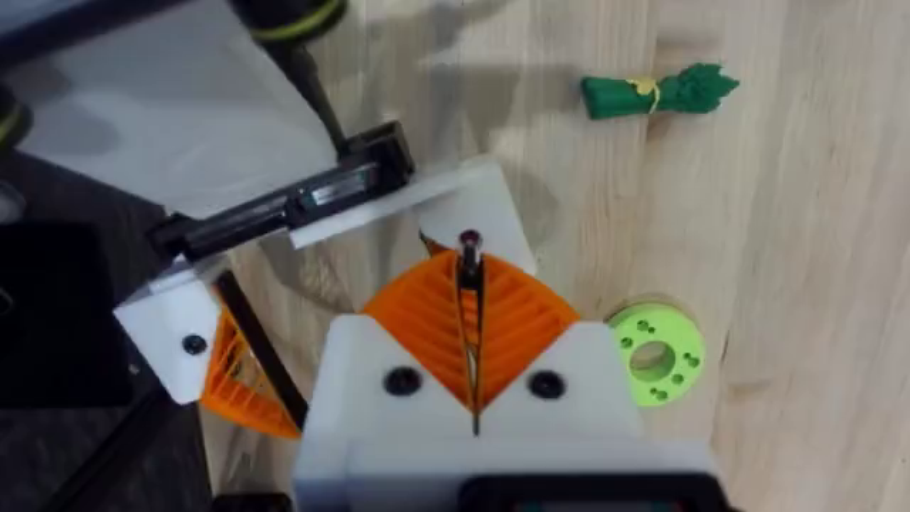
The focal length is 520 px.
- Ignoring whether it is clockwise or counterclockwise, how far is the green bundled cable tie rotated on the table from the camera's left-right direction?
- 3 deg
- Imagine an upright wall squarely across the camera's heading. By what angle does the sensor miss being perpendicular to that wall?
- 19 deg
